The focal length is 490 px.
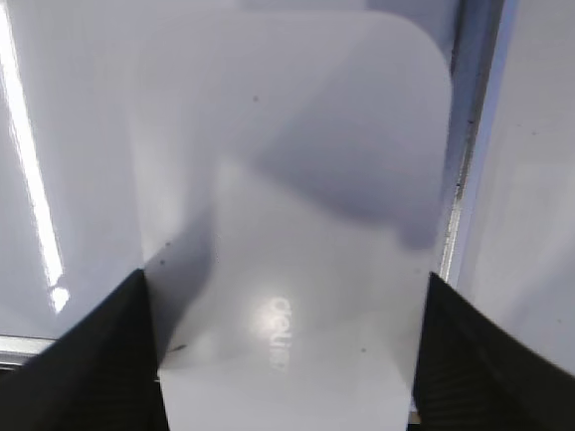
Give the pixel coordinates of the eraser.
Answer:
(294, 175)

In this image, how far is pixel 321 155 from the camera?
0.09 meters

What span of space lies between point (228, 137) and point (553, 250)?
7.11 inches

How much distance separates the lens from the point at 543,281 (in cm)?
22.3

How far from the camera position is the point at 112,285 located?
0.775 ft

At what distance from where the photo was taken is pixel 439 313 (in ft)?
0.31

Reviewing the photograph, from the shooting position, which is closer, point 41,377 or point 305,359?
point 41,377

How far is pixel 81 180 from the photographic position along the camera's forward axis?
0.21 metres

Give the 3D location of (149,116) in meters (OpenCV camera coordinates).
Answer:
(-0.026, -0.019, 0.091)

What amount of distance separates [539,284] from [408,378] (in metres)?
0.14

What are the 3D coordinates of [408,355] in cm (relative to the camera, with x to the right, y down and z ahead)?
(2.7, 3.1, 11.1)

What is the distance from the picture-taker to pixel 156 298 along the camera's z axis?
0.354 ft

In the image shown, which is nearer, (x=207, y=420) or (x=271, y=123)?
(x=271, y=123)

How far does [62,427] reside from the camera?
6.8cm

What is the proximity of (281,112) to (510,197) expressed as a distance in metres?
0.15

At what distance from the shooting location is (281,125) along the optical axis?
0.295 feet

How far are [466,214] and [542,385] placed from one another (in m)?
0.14

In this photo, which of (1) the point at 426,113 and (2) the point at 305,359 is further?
(2) the point at 305,359
